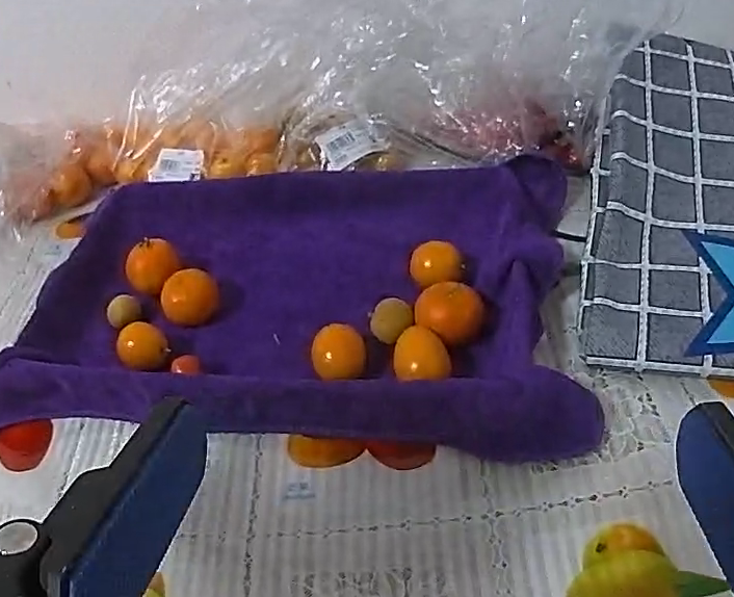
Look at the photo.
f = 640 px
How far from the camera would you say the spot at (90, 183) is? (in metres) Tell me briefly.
From the lens, the spot at (90, 183) is about 0.589 m away.

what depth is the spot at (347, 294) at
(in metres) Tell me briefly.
Relative to the camera, the spot at (347, 294) sits at a depth of 0.432 m.

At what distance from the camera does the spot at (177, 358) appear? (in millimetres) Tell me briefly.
The estimated depth of the spot at (177, 358) from the camera is 379 mm.

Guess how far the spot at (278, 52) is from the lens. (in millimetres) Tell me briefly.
The estimated depth of the spot at (278, 52) from the camera is 550 mm.

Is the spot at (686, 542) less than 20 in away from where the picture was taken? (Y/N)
Y.

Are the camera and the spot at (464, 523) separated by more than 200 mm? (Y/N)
Y.

